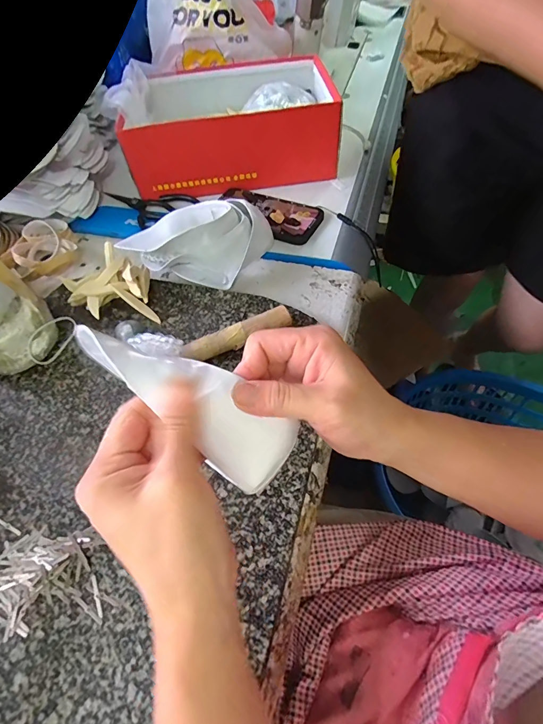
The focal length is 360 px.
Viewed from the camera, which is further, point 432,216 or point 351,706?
point 432,216

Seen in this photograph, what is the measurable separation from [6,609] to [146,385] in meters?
0.236

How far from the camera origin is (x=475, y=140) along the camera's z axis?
0.520 m

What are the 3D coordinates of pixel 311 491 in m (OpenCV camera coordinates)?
(0.037, 0.119, 0.334)

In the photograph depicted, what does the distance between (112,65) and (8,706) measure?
1011 millimetres

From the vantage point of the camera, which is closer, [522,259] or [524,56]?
[524,56]

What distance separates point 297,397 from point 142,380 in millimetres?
81

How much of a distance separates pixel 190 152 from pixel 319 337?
46.7cm

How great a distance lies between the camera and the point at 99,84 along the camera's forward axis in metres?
0.743

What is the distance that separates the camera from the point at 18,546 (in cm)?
29.7

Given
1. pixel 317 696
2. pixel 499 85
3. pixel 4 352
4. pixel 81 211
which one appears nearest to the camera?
pixel 317 696

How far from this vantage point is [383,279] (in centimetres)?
134.9

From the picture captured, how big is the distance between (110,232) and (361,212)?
1.243 feet

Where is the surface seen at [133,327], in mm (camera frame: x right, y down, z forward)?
(-148, -37, 390)

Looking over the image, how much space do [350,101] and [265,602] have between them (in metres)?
0.897

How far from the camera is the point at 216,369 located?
20.2 centimetres

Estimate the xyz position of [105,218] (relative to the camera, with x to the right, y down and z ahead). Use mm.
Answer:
(-261, -225, 570)

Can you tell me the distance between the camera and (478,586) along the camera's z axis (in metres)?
0.326

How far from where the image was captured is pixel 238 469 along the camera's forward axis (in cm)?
20.4

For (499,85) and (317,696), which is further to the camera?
(499,85)

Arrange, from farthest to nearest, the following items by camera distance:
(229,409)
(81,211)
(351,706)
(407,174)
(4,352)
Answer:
(407,174) > (81,211) > (4,352) > (351,706) > (229,409)

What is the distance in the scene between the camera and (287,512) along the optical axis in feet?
0.983

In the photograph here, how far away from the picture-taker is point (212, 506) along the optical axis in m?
0.166
